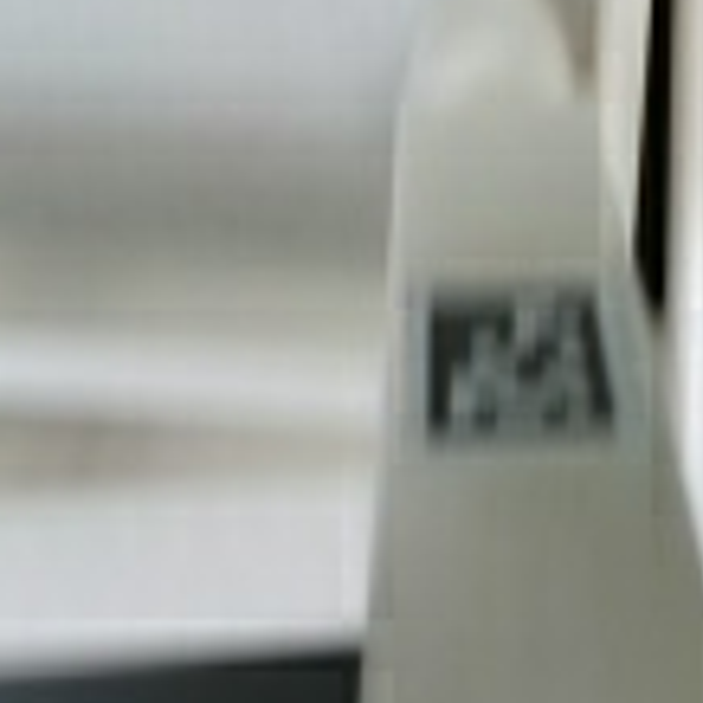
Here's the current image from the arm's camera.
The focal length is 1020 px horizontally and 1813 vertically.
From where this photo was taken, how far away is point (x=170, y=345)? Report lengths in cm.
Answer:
Close to 20.5 cm.
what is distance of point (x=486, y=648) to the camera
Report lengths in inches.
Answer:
Maybe 3.3 in.
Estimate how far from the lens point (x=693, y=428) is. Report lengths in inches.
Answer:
Maybe 7.4 in.
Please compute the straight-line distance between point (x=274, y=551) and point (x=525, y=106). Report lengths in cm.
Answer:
My estimate is 7.4 cm.
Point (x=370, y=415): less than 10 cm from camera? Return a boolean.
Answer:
false
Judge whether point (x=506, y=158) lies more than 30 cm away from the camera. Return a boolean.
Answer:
false
